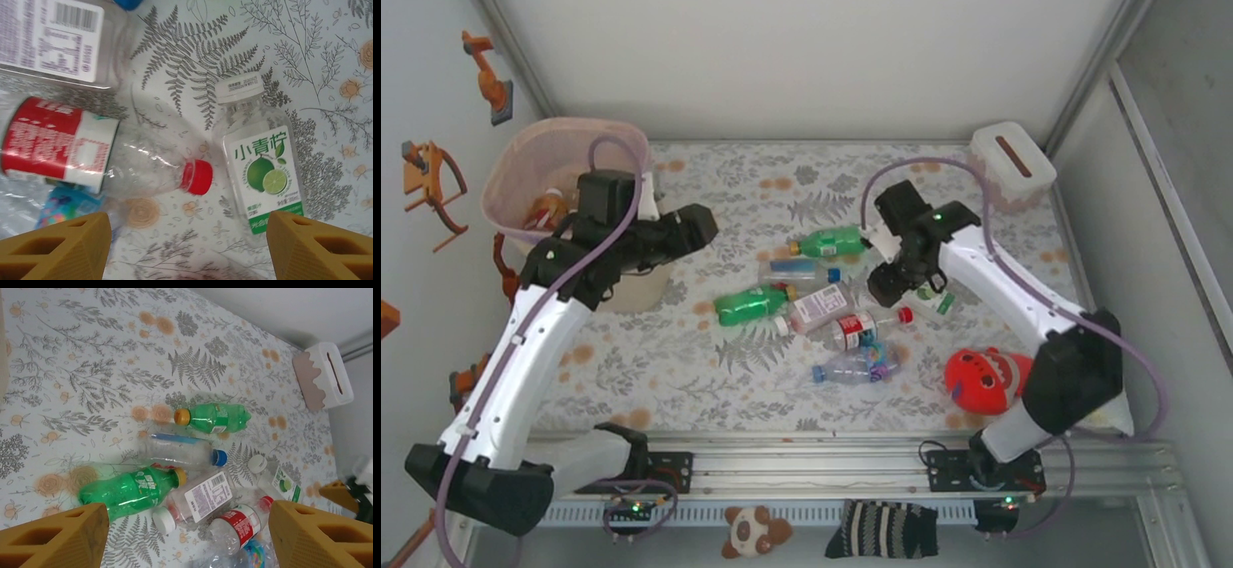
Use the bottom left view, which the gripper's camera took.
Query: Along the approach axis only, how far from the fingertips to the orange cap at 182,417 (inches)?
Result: That'd be 11.7 in.
